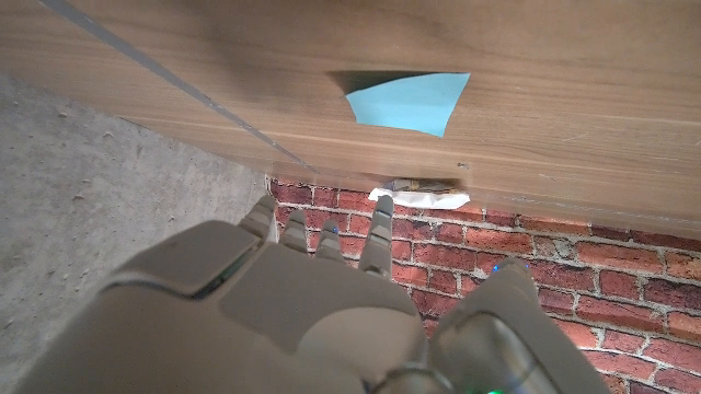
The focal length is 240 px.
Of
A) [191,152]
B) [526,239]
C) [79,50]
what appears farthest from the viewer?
[526,239]

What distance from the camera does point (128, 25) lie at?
0.451 feet

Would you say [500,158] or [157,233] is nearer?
[500,158]

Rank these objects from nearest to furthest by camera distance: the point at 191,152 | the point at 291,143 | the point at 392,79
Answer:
1. the point at 392,79
2. the point at 291,143
3. the point at 191,152

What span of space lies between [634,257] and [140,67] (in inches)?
40.80

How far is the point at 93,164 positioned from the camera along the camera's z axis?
33.0 cm

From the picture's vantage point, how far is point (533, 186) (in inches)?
14.16

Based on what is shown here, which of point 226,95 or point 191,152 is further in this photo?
point 191,152

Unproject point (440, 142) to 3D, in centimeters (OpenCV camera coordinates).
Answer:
(8.4, -5.7, 23.7)

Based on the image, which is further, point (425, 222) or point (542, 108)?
point (425, 222)

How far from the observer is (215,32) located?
0.428ft

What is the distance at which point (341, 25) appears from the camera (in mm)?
111

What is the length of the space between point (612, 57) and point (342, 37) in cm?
11.9

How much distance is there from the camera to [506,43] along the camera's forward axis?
106mm

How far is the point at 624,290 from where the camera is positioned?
0.629 meters

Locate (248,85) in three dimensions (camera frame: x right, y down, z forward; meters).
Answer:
(-0.082, -0.085, 0.187)

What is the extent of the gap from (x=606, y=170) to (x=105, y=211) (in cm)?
62.1

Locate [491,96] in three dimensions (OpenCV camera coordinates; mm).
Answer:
(82, -61, 147)

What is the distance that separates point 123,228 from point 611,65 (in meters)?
0.552

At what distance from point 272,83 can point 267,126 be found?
4.31 inches

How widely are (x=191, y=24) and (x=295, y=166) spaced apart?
1.323ft

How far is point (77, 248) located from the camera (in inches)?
12.78

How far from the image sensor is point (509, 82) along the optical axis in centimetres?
13.2
